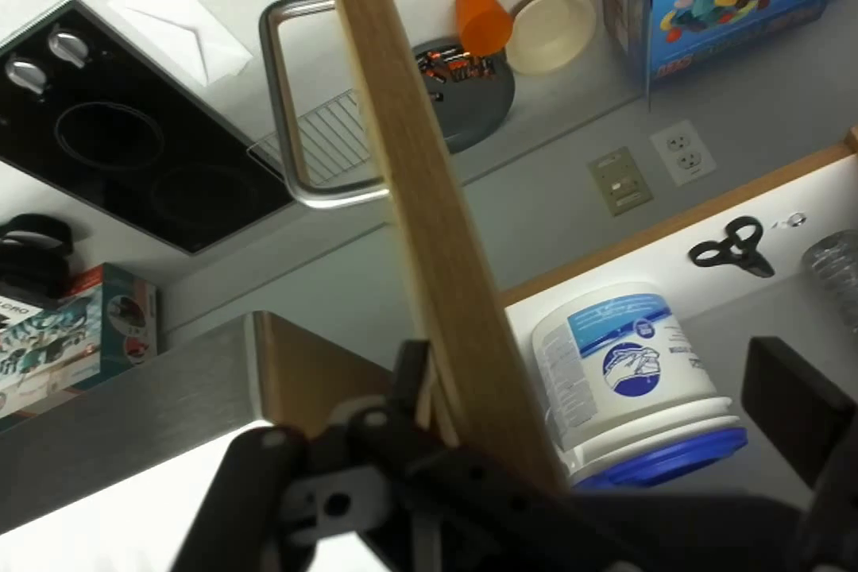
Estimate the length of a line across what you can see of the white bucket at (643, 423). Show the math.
Real span ≈ 19.5 cm
Edge pixels: (591, 292), (667, 479)
Span in the image = √((667 - 591)² + (479 - 292)²) = 202 px
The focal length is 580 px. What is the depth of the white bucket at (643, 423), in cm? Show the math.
Distance from the camera = focal length · real span / span in the image = 580 · 19.5 / 202 = 56.0 cm
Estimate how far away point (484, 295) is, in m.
0.159
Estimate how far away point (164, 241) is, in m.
1.083
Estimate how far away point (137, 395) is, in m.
0.385
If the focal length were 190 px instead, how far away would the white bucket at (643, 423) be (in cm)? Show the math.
Distance from the camera = focal length · real span / span in the image = 190 · 19.5 / 202 = 18.3 cm
